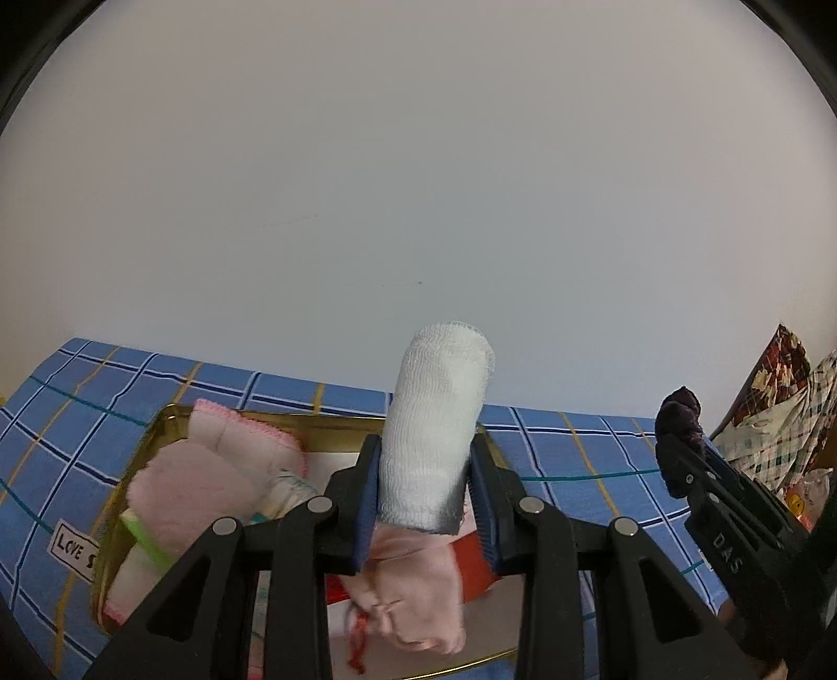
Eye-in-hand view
**Question:** Hey, how wide's the cloth located at column 449, row 360?
**Answer:** Close to 3.2 centimeters.

**Question:** Find the distance between the cloth located at column 449, row 360 and the camera.
**Answer:** 11.9 centimeters, roughly.

